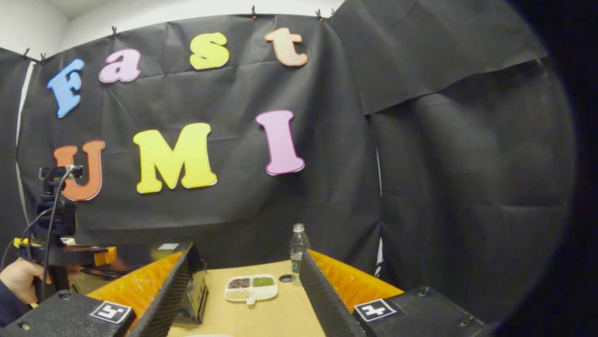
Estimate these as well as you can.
From the camera, how far is point (208, 66)? Roughly is fine.
Answer:
0.98 meters.
Would you say point (254, 216) sits under 1.7 meters away from the camera? Write 1 for yes and 0 for no.
Answer:
1
Depth to point (397, 216), please. Roughly is fine.
Answer:
0.93 meters.
Is it the case that point (410, 188) lies farther from the camera than point (229, 42)? Write 1 for yes and 0 for no.
Answer:
0
What is the distance between the camera and point (90, 157)? Roughly is fine.
Answer:
0.72 meters.
